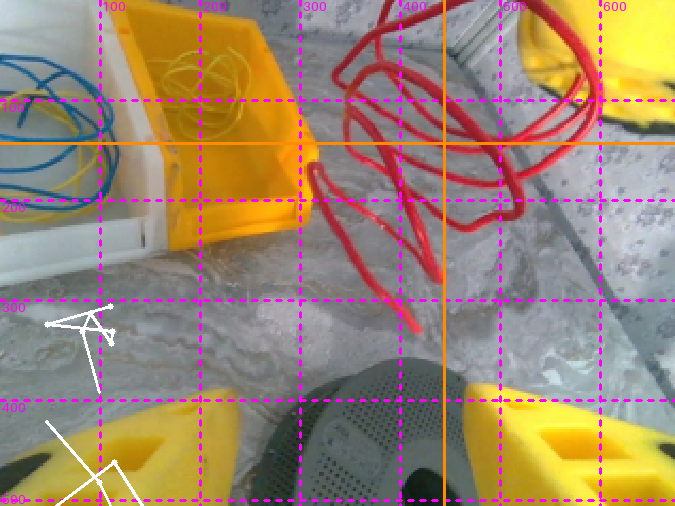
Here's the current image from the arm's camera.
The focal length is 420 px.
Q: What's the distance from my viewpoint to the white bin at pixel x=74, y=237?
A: approximately 244 millimeters
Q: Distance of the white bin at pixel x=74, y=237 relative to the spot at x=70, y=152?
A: approximately 59 millimeters
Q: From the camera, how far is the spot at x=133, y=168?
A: approximately 269 millimeters
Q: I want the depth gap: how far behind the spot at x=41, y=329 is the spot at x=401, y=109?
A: approximately 317 millimeters
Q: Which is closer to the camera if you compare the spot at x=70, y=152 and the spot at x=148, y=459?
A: the spot at x=148, y=459
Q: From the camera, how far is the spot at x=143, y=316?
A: approximately 286 millimeters
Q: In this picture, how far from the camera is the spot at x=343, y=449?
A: approximately 248 millimeters
